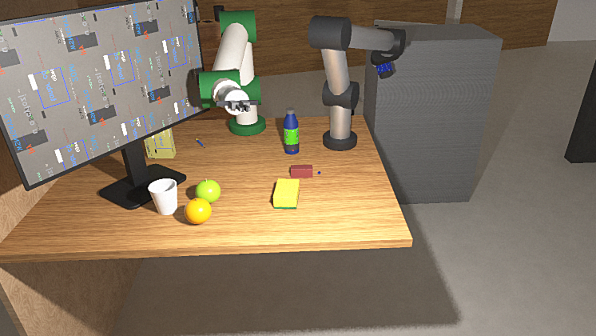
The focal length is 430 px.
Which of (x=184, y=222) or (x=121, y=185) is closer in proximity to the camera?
(x=184, y=222)

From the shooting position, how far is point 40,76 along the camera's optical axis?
0.99 metres

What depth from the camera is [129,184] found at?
51.93 inches

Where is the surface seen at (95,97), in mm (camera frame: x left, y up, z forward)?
(524, 183, 1116)

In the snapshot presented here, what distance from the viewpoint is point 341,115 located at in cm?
145.5

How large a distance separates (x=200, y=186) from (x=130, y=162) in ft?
0.78

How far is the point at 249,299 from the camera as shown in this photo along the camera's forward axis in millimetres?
1846

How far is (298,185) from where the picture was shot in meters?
1.23

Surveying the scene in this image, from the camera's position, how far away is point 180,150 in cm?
153.8

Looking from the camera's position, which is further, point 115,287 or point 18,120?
point 115,287

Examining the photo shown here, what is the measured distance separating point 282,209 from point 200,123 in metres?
0.71

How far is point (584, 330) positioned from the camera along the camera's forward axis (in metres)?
1.65

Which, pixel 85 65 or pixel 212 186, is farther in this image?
pixel 212 186

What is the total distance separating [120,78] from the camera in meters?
1.16

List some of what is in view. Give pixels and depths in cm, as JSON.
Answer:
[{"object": "cup", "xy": [166, 198], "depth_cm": 115.5}, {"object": "monitor", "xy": [92, 86], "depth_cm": 110.2}, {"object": "bottle", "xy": [291, 132], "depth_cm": 144.2}, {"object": "sponge", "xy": [286, 194], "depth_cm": 119.1}]

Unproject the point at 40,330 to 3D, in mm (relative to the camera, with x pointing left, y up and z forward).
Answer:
(752, -475, 1250)

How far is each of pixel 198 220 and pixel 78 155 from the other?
0.35 metres

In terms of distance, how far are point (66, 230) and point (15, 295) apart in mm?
226
